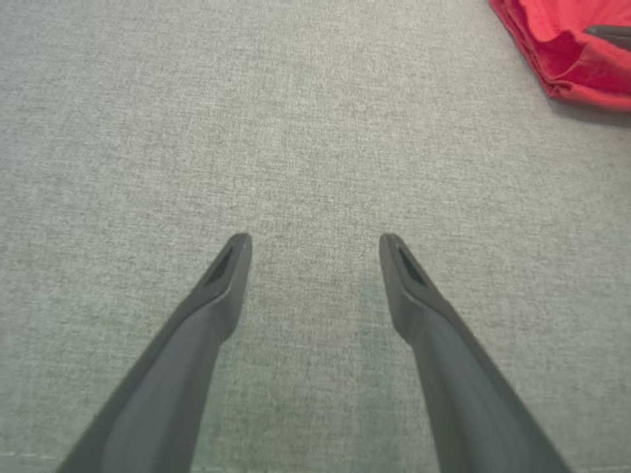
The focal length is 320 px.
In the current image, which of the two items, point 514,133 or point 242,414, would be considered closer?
point 242,414

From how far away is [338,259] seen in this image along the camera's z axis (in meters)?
0.117

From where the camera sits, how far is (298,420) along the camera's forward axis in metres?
0.097

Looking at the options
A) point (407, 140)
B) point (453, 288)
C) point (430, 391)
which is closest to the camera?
point (430, 391)

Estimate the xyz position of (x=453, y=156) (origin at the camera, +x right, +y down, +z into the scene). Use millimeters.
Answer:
(62, -36, 144)

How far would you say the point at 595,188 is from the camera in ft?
0.486

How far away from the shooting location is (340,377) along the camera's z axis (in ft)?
0.338

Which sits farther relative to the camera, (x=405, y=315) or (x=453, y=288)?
(x=453, y=288)

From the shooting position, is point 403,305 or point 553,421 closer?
point 403,305

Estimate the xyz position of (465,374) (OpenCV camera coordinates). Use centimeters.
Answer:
(3.0, 2.8, 6.6)

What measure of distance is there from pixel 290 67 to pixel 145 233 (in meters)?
0.106

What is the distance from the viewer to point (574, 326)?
12.0 centimetres

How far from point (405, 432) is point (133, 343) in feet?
0.291

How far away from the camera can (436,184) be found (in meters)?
0.137

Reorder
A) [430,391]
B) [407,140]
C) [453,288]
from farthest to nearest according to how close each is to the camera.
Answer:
[407,140]
[453,288]
[430,391]

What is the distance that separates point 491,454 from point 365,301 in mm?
61

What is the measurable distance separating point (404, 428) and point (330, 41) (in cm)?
18.2

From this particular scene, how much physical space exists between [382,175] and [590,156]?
11.2 centimetres

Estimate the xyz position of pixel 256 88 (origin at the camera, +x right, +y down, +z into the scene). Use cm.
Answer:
(-2.7, -6.9, 14.7)

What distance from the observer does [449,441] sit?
6.5 centimetres

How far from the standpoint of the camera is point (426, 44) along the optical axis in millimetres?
184

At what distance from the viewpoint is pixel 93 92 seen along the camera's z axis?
0.437ft

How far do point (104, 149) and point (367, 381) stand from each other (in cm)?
13.0
